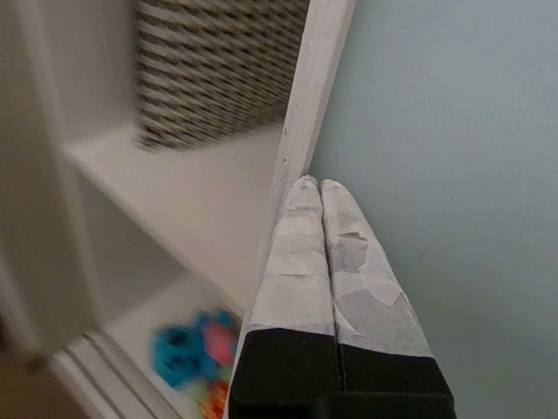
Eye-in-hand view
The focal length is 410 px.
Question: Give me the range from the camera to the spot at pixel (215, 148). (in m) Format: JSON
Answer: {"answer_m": 0.61}

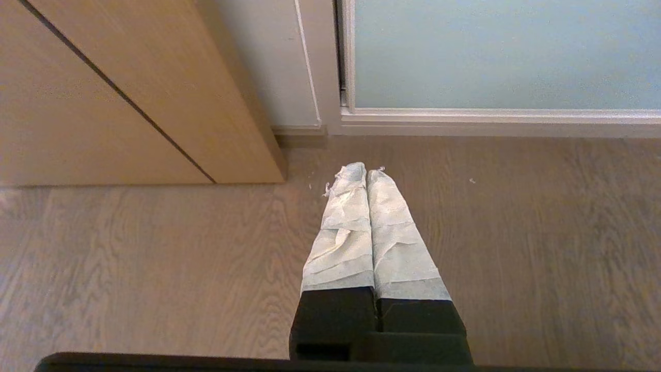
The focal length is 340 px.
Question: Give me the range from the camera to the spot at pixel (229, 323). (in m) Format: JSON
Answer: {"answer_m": 0.69}

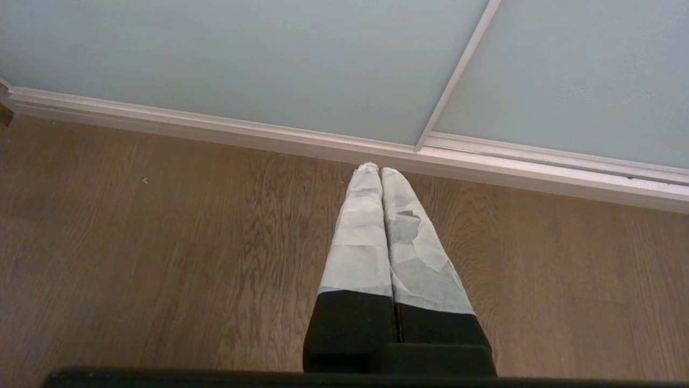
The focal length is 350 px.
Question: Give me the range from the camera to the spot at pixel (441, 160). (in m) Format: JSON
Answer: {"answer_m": 0.76}

